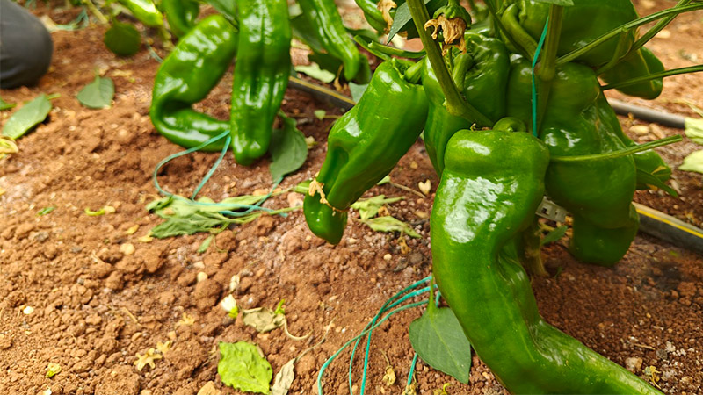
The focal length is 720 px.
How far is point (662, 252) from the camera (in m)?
0.64
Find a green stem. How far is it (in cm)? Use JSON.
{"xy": [618, 154], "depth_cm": 42.5}
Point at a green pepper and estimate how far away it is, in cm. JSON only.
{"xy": [573, 139], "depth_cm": 47.5}
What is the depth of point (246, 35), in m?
0.75
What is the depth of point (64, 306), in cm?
61.8
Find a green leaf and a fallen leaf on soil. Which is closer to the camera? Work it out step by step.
Green leaf: pixel (442, 342), depth ≈ 52.7 cm
Fallen leaf on soil: pixel (390, 226), depth ≈ 67.4 cm
Compare the depths: 52.7 < 67.4
Closer to the camera: green leaf
